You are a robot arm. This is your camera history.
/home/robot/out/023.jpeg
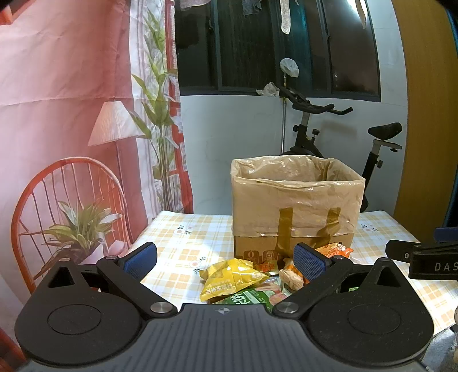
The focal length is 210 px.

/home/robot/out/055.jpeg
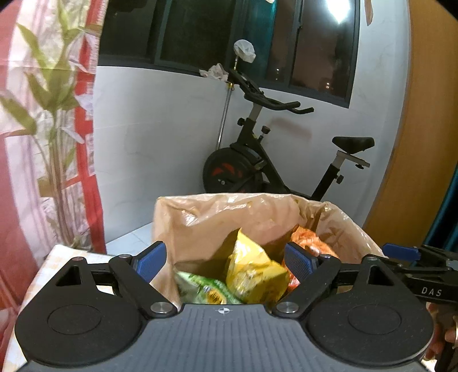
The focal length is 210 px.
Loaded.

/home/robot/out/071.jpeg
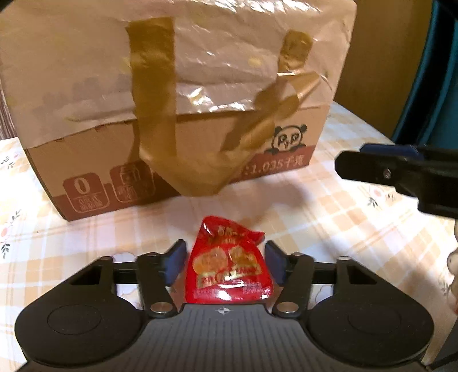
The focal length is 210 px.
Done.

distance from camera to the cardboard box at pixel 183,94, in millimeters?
Estimated at 133 mm.
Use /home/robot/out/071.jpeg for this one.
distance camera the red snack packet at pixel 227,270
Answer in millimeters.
It's about 129 mm away.
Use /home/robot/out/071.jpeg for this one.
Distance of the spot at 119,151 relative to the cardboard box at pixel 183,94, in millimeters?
Approximately 65 mm.
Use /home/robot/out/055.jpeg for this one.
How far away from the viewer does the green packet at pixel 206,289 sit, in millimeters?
Approximately 275 mm.
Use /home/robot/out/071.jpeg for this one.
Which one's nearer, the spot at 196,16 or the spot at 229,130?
The closer one is the spot at 196,16.
